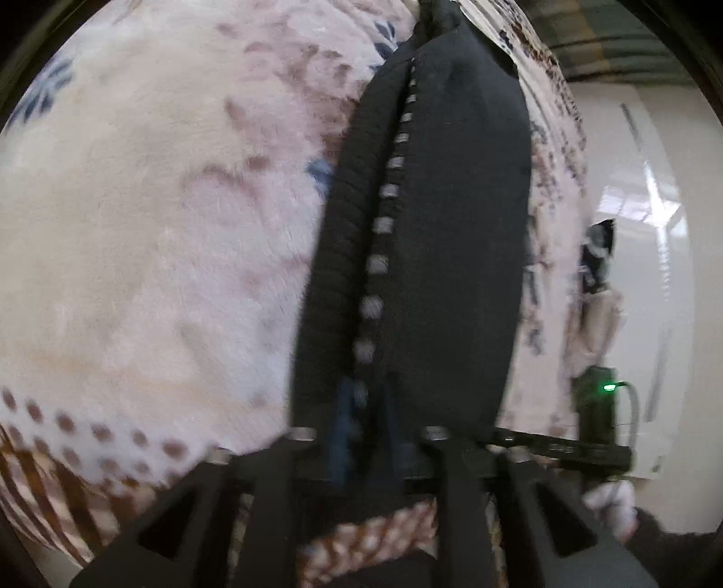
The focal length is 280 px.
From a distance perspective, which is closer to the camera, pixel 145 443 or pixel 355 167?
pixel 145 443

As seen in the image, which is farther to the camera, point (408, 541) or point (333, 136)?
point (408, 541)

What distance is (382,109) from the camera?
0.14m

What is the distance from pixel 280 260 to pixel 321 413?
0.07 m

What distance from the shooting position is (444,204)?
189mm

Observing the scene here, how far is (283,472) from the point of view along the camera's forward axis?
6.3cm

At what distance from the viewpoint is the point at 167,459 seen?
90mm

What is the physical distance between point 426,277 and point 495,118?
0.24m

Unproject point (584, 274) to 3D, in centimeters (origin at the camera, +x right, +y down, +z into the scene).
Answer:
(59.8, -9.2, 55.4)

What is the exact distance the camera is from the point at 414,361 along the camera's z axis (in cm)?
18.0

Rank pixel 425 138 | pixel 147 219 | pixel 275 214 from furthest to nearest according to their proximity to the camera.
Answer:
pixel 425 138 → pixel 275 214 → pixel 147 219

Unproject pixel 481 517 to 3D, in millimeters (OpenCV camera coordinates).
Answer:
(28, 47, 45)

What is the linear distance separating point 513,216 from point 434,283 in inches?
6.08

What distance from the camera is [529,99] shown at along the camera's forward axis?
1.162 ft

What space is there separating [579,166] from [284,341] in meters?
0.90

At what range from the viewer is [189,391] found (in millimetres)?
99

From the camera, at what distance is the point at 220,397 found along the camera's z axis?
0.352 feet

